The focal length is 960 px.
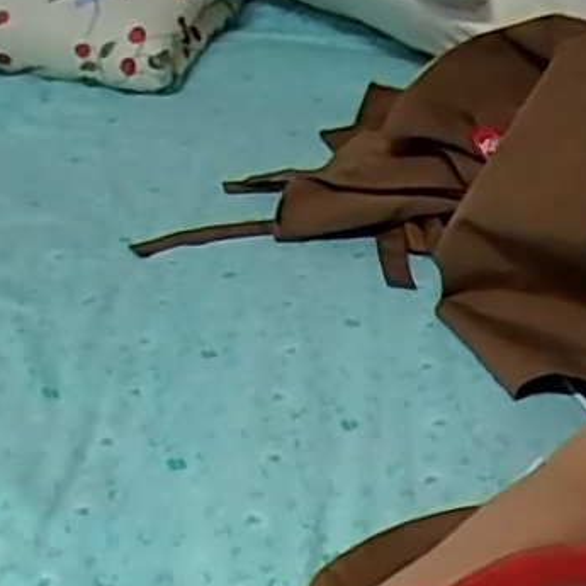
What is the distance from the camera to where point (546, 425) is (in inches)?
25.73

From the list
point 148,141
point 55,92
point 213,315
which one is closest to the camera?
point 213,315

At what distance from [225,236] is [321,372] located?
23.3 centimetres

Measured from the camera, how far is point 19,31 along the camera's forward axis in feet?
4.089

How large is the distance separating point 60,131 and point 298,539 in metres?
0.699

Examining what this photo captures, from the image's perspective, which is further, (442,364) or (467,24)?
(467,24)

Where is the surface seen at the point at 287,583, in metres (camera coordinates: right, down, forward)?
(-0.003, 0.160, 0.537)

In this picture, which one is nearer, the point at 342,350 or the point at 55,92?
the point at 342,350

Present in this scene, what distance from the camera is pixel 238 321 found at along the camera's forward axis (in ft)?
2.473

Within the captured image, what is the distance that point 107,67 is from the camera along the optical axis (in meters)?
1.223

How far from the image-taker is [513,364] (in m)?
0.708

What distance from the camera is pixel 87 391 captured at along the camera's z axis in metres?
0.676

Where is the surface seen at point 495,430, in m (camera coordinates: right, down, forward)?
(0.135, 0.092, 0.650)

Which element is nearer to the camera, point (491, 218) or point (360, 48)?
point (491, 218)

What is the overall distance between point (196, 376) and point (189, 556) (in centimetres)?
16.9

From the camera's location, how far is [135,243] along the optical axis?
0.871 meters

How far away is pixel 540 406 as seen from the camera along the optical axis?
668 millimetres

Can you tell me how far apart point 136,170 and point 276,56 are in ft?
1.325

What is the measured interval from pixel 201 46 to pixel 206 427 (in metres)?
0.808

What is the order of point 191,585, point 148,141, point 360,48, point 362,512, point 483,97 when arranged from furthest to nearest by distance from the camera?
1. point 360,48
2. point 148,141
3. point 483,97
4. point 362,512
5. point 191,585

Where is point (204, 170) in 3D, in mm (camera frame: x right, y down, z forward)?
(-96, -133, 1041)

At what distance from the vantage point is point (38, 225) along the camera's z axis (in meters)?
0.904

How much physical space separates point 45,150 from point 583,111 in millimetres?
612
